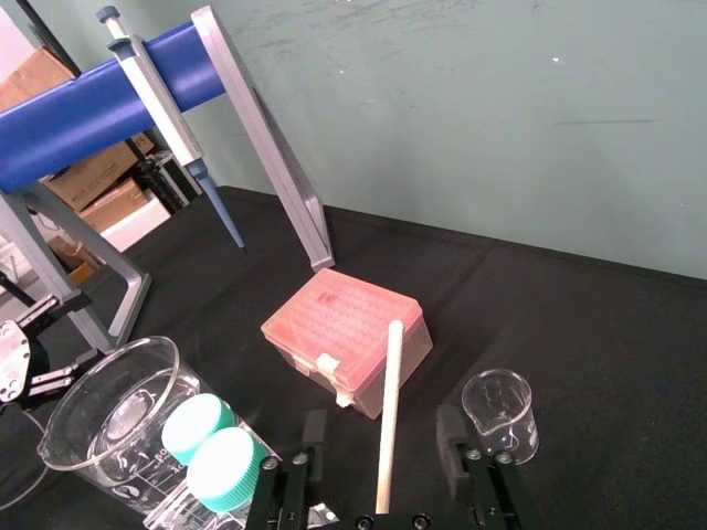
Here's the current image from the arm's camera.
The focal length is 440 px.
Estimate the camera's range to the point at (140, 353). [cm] about 30 cm
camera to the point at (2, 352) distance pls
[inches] about 15 in
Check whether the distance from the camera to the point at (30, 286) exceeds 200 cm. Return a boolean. false
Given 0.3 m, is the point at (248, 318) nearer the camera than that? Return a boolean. false
